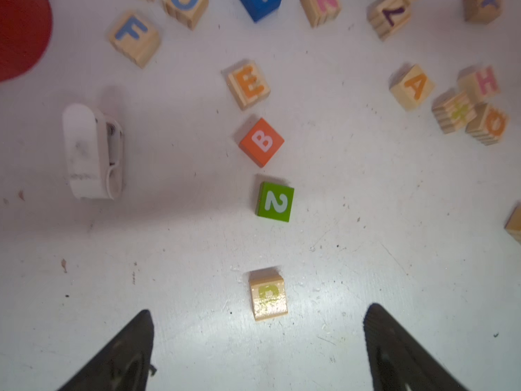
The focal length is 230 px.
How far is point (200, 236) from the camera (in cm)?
21.2
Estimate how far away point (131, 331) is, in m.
0.081
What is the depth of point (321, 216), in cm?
22.8
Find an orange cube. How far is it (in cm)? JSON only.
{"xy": [261, 143], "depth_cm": 21.0}
